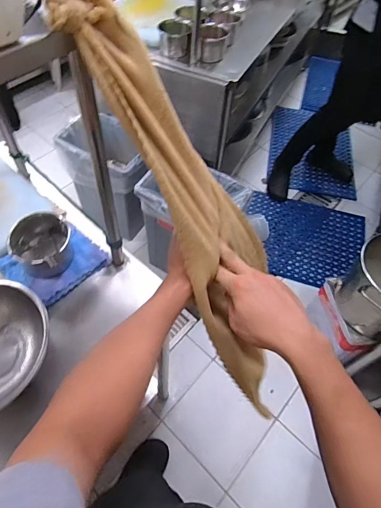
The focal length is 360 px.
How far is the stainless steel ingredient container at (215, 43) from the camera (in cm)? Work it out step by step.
Edges: (212, 22), (212, 64)
Real span ≈ 14.7 cm
Apparent span = 64 - 22 = 42 px
Depth = focal length * real span / apparent span = 360 * 14.7 / 42 = 126.0 cm
